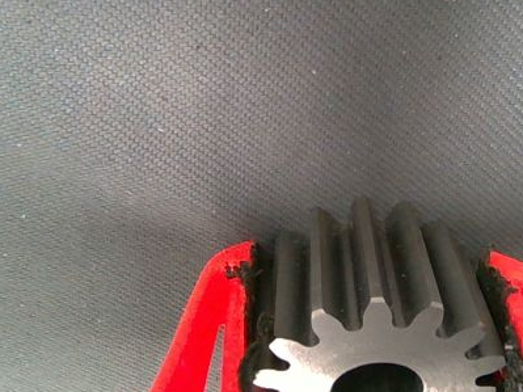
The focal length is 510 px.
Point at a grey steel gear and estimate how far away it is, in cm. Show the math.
Position in the image: (386, 341)
Edge pixels: (274, 324), (492, 324)
Span in pixels = 492 - 274 = 218 px
Real span ~ 3.3 cm
Distance from the camera = focal length * real span / span in pixels = 510 * 3.3 / 218 = 7.7 cm
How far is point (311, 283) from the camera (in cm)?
7.9
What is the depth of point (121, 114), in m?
0.086
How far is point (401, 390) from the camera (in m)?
0.083
